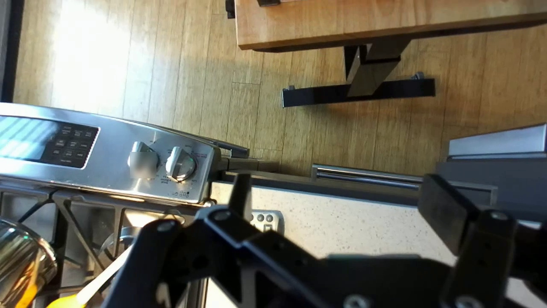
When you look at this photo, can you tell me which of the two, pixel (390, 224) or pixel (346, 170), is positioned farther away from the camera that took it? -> pixel (346, 170)
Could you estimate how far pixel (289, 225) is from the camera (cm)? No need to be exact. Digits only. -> 53
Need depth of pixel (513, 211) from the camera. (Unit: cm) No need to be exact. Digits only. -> 50
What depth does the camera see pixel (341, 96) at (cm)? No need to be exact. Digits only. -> 134
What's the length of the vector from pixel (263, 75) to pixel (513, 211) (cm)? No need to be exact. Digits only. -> 112
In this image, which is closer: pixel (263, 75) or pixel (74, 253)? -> pixel (74, 253)
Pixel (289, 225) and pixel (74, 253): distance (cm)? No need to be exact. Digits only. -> 40
